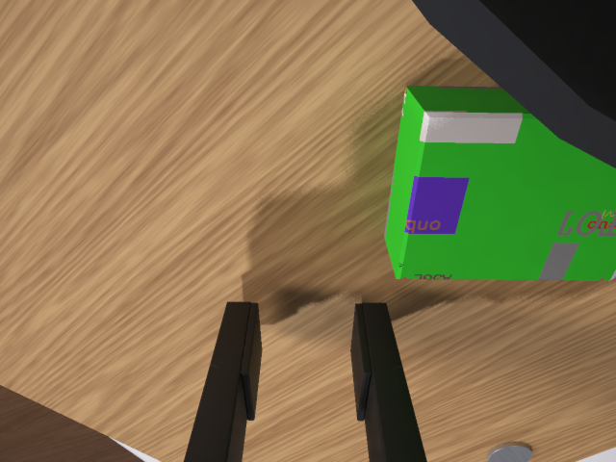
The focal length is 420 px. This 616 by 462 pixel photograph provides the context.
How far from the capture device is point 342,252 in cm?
12.6

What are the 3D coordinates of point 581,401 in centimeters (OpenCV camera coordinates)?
(11.0, 6.8, 16.9)

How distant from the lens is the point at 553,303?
0.14 m

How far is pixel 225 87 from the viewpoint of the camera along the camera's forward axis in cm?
9.9

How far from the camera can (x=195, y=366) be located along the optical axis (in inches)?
6.06

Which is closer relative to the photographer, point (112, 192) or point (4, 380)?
point (112, 192)

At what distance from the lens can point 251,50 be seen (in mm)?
94

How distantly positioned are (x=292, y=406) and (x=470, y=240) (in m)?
0.11

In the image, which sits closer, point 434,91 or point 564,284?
point 434,91

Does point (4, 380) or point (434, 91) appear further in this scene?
point (4, 380)

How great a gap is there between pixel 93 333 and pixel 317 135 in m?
0.10

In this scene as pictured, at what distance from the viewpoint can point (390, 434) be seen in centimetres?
9.2

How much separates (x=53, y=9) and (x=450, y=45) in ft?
0.28

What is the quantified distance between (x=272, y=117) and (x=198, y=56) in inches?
0.84

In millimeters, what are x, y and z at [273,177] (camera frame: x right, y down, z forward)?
(-9, -14, 112)

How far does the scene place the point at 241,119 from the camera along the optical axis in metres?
0.10

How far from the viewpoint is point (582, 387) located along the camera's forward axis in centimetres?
16.3

